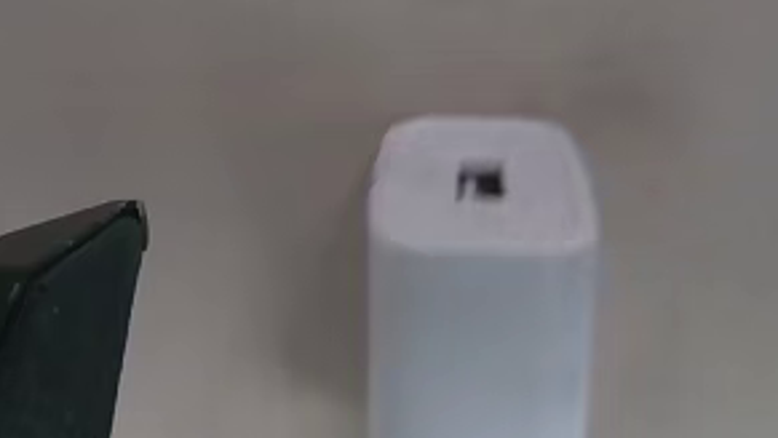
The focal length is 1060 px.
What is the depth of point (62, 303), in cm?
8.1
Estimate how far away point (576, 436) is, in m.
0.111
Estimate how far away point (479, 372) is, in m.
0.106
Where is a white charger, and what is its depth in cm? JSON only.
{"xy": [477, 412], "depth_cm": 10.7}
